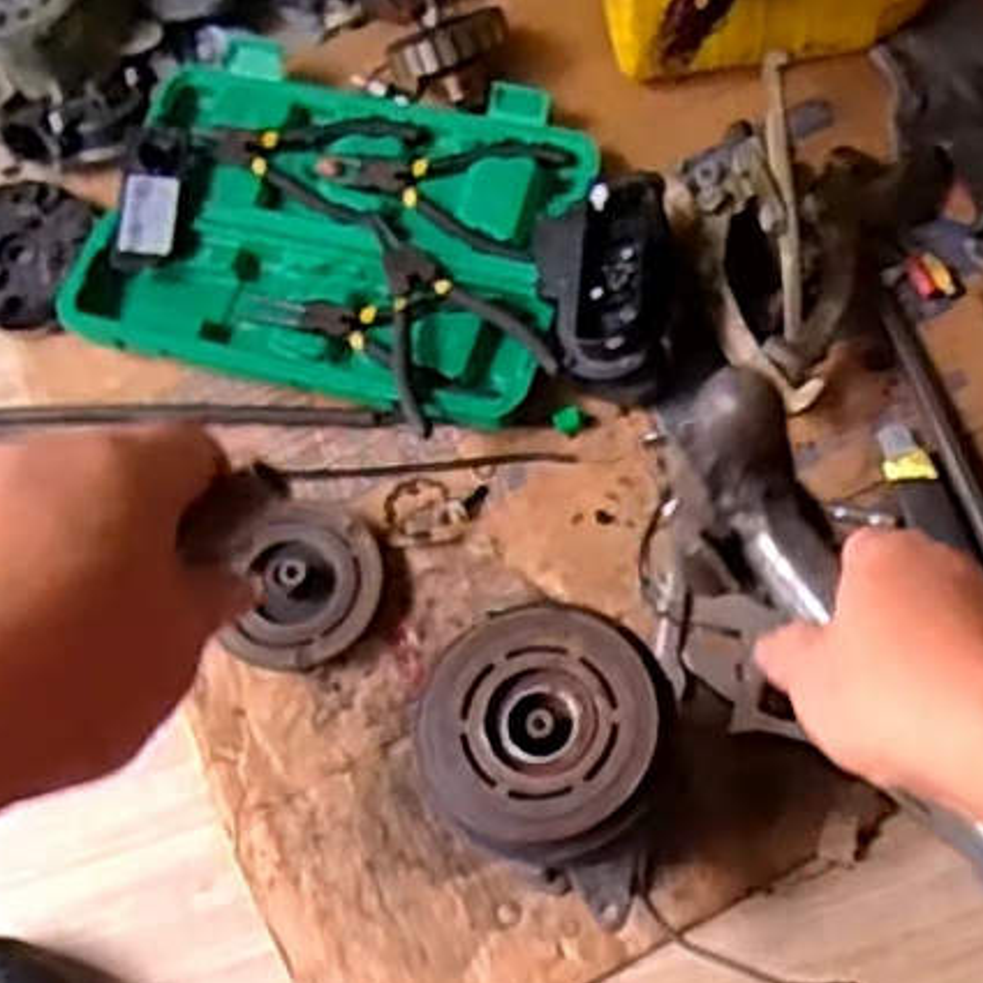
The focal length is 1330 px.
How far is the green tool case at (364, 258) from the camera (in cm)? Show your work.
Edge pixels: (89, 241), (555, 362)
Actual span ≈ 29.2 cm
Span in pixels = √((555 − 89)² + (362 − 241)²) = 481 px
Distance = focal length × actual span / span in pixels = 1330 × 29.2 / 481 = 80.7 cm
